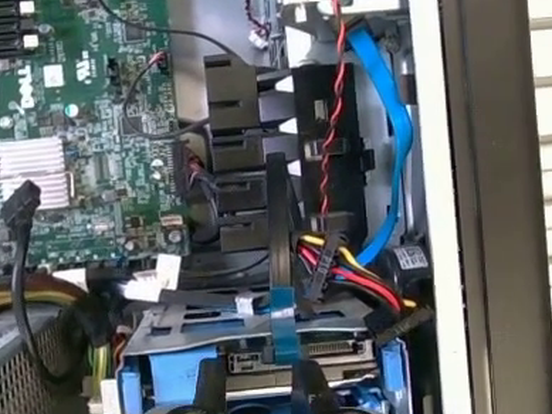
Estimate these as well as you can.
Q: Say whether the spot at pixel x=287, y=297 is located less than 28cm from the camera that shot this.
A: Yes
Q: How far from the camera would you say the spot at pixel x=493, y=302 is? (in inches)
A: Looks like 8.5in.
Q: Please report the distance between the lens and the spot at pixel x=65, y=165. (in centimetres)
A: It's about 34.6cm away.
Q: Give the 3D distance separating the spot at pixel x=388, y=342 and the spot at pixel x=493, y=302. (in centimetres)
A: Estimated: 4.1cm.
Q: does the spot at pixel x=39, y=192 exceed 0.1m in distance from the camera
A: Yes
